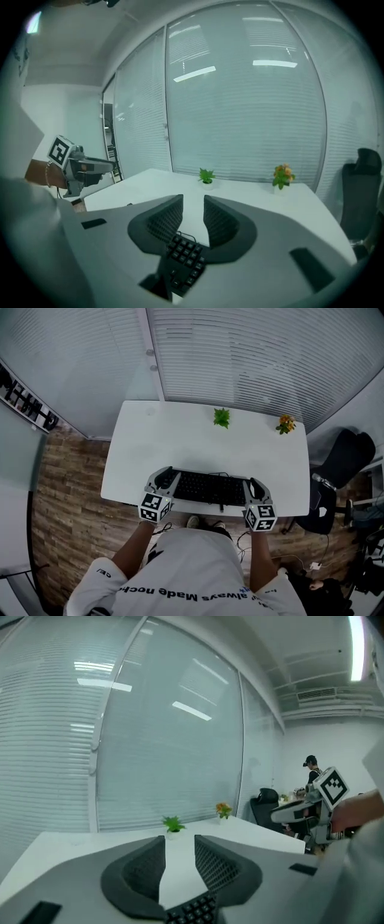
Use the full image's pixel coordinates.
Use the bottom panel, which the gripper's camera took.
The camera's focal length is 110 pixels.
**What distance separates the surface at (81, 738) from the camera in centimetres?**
About 33 cm

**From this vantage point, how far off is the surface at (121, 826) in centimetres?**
About 43 cm

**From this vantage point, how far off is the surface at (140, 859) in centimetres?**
About 6 cm

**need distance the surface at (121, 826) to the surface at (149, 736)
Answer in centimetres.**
About 47 cm

